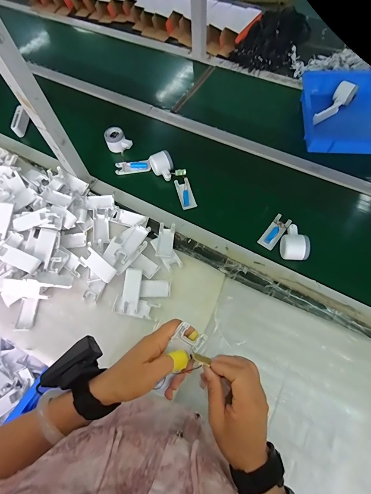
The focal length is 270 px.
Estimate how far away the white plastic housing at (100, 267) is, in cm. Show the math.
Edges: (80, 257), (109, 282)
Real span ≈ 9.2 cm
Apparent span = sqrt((109 - 80)^2 + (282 - 257)^2) = 38 px
Depth = focal length * real span / apparent span = 270 * 9.2 / 38 = 65.4 cm
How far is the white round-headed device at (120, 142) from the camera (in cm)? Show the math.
Edges: (108, 127), (128, 149)
Real span ≈ 8.9 cm
Apparent span = sqrt((128 - 108)^2 + (149 - 127)^2) = 30 px
Depth = focal length * real span / apparent span = 270 * 8.9 / 30 = 80.1 cm
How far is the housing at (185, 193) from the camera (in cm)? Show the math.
Edges: (183, 177), (193, 208)
Real span ≈ 9.1 cm
Apparent span = sqrt((193 - 183)^2 + (208 - 177)^2) = 33 px
Depth = focal length * real span / apparent span = 270 * 9.1 / 33 = 74.5 cm
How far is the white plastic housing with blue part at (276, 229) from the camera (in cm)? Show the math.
Edges: (289, 219), (267, 249)
Real span ≈ 9.5 cm
Apparent span = sqrt((289 - 267)^2 + (249 - 219)^2) = 37 px
Depth = focal length * real span / apparent span = 270 * 9.5 / 37 = 69.3 cm
